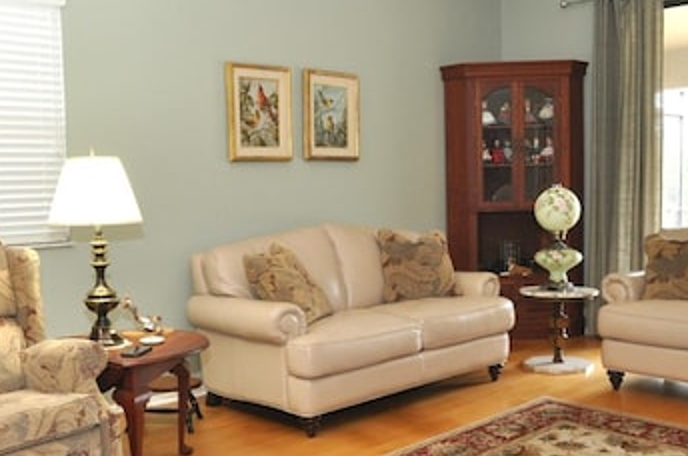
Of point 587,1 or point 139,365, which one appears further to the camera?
point 587,1

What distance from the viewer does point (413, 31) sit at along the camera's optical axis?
19.5ft

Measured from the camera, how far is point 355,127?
5473 millimetres

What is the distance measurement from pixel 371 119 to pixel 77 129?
2230 mm

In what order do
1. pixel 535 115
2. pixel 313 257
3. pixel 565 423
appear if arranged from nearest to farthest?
pixel 565 423 → pixel 313 257 → pixel 535 115

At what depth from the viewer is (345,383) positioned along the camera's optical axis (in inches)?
154

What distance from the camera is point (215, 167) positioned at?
4676mm

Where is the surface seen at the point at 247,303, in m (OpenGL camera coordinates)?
(-0.49, -0.38, -4.06)

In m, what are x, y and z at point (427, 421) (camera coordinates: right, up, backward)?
(0.42, -0.98, -4.07)

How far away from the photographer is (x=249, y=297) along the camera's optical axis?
433 cm

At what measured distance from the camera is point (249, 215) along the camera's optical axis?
487 cm

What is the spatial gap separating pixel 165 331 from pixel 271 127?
1.66m

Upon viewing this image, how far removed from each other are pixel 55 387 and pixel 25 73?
1.68 m

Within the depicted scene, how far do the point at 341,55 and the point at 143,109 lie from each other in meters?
1.58

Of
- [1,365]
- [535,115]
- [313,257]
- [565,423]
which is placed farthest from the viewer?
[535,115]

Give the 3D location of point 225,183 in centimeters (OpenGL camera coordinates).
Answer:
(-70, 26, -474)

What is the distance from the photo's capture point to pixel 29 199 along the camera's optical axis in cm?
393

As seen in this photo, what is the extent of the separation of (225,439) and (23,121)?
1827 millimetres

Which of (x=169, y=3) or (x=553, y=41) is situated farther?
(x=553, y=41)

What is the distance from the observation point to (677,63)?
601cm

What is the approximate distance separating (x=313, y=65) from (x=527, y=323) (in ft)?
8.15

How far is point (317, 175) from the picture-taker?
5.29m

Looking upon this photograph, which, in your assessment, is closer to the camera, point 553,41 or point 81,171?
point 81,171
